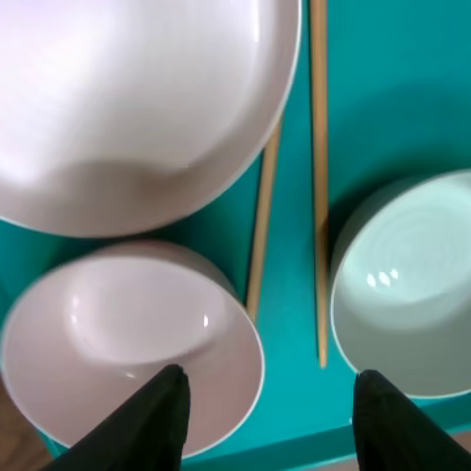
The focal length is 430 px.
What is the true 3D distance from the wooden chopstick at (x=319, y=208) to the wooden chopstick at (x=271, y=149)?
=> 3.9 cm
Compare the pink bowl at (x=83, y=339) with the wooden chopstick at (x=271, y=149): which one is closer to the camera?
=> The wooden chopstick
